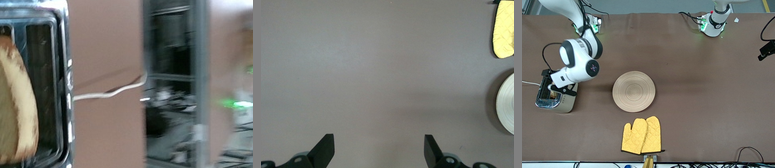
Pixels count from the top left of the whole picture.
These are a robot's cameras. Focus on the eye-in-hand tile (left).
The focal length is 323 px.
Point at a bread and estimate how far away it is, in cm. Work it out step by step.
Pixel: (7, 101)
Endpoints: (1, 35), (13, 163)
Span in the image = √((13 - 1)² + (163 - 35)²) = 129 px
Physical span ≈ 10.8 cm
Depth = focal length · physical span / span in the image = 323 · 10.8 / 129 = 27.0 cm
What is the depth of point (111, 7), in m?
0.745
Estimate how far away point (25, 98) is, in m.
0.258
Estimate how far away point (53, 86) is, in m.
0.350
